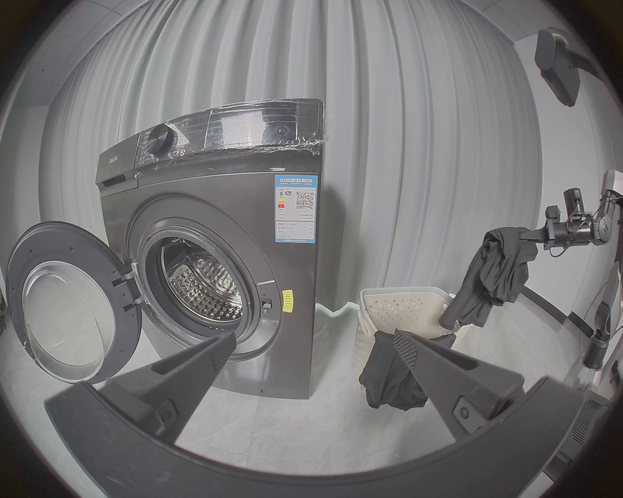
| the spot at pixel (168,285) depth value | 41.7cm. |
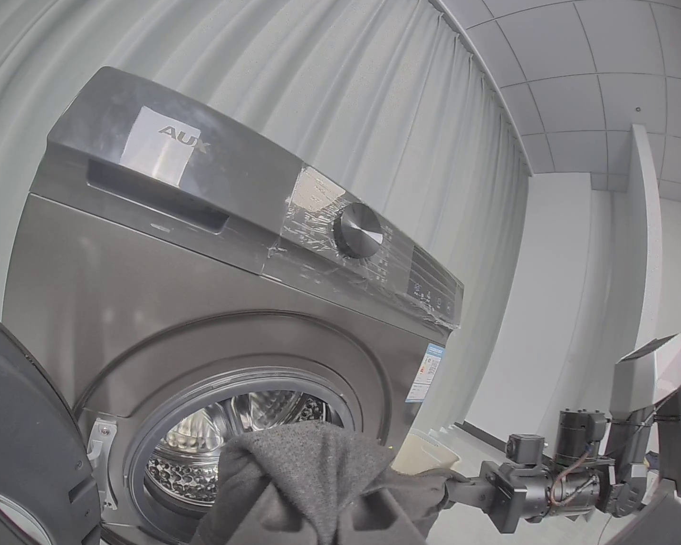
| the spot at pixel (511,254) depth value | 215.2cm. |
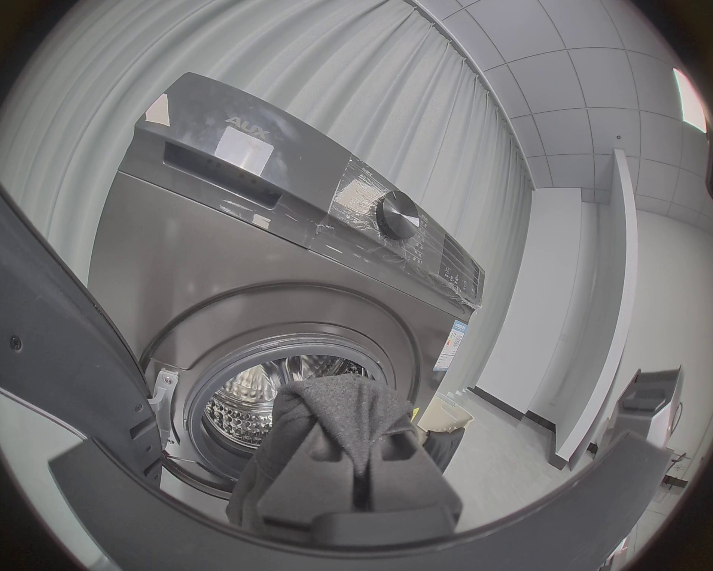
| the spot at pixel (259,257) depth value | 17.4cm. |
